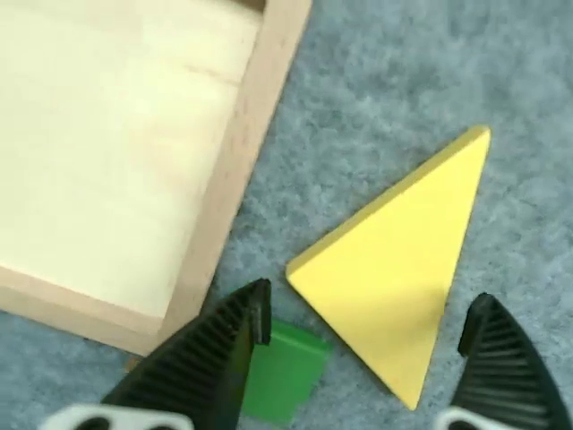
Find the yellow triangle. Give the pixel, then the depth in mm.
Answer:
[403,279], 120 mm

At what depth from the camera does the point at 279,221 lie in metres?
0.124

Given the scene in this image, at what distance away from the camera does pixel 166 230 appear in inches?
4.83

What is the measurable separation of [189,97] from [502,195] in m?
0.094

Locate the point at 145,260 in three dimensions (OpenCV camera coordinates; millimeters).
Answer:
(-47, 14, 127)

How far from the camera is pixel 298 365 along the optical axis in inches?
5.24

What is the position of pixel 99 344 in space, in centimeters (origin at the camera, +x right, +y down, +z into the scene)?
(-6.9, 4.5, 14.2)

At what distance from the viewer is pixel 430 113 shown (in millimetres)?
111

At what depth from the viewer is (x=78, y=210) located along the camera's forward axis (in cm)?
12.1

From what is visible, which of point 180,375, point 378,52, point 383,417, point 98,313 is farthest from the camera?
point 383,417

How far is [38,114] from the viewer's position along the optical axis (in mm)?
110

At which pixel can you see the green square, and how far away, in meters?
[282,371], 0.134 meters

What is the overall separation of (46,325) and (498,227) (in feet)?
0.499

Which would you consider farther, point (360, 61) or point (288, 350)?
point (288, 350)

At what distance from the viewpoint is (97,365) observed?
145mm

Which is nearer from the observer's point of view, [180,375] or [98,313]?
[180,375]

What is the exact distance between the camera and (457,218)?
0.113 meters

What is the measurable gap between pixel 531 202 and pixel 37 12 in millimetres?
144

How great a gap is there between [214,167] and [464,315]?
0.095 m
